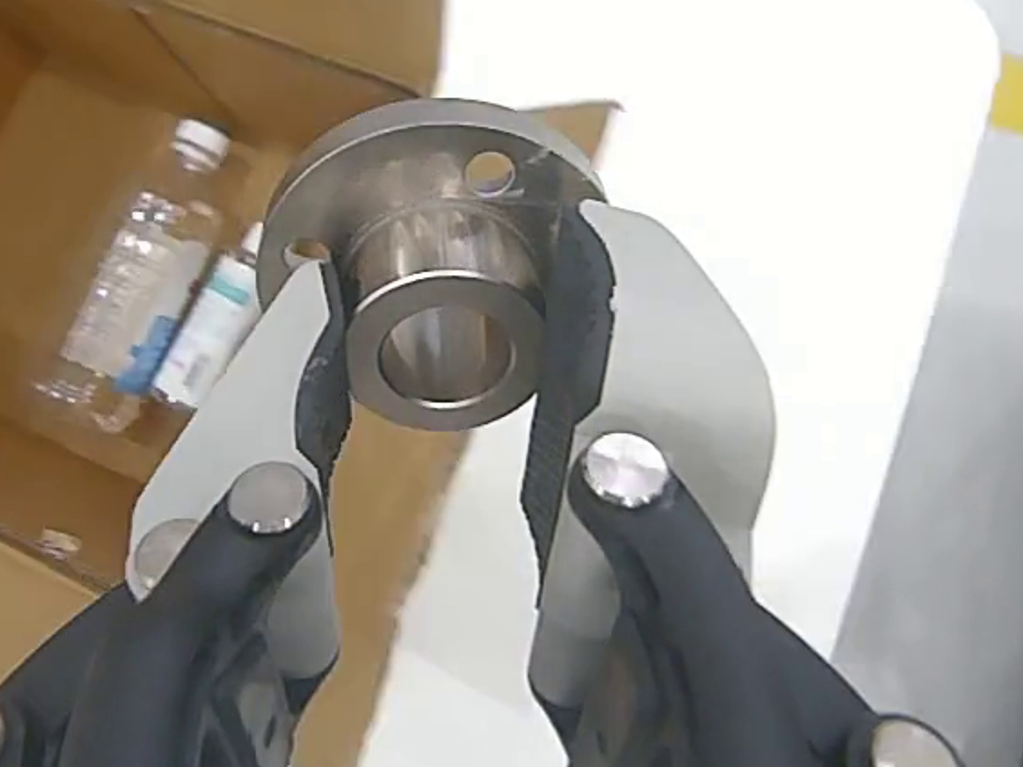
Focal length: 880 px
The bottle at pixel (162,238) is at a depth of 480 mm.
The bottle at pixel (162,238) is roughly 52 mm across.
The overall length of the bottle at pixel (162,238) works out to 191 mm.
